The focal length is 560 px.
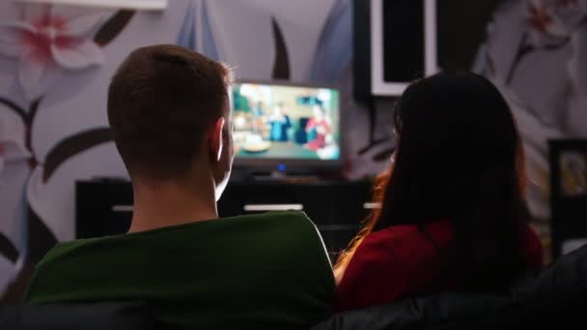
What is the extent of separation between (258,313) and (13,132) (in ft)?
8.76

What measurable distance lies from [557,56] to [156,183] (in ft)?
12.4

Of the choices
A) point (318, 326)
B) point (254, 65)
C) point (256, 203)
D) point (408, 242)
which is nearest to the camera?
point (318, 326)

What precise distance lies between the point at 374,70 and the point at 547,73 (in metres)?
1.42

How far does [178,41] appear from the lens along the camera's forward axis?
129 inches

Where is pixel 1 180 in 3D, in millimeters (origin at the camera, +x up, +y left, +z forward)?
(-86, 1579, 3023)

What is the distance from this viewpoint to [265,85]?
313 cm

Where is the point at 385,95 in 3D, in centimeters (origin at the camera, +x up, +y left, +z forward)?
(43, -57, 344)

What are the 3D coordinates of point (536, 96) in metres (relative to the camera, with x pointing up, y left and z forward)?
(0.48, -1.71, 3.94)

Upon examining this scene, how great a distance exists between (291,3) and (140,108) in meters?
2.77

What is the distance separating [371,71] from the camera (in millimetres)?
3418

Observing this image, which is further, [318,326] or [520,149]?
[520,149]

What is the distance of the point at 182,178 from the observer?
0.92 metres

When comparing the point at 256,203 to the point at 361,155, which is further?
the point at 361,155

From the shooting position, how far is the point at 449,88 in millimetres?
968

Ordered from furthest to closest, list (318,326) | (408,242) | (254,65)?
(254,65) → (408,242) → (318,326)

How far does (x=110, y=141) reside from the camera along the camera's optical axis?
124 inches

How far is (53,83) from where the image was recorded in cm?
310

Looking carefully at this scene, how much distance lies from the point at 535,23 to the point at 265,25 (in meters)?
1.92

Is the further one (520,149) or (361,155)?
(361,155)

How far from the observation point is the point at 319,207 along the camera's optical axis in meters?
2.96

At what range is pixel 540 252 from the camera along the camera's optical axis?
984mm

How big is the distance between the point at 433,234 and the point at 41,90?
275cm
